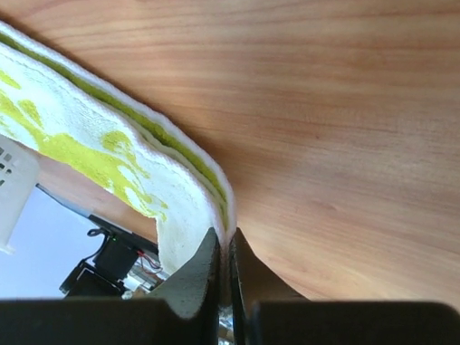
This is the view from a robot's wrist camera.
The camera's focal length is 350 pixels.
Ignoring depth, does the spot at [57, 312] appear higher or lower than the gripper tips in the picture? lower
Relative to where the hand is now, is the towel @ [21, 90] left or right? left
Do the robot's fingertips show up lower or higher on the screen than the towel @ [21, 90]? lower
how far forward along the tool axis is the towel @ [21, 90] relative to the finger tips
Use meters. 0.06 meters
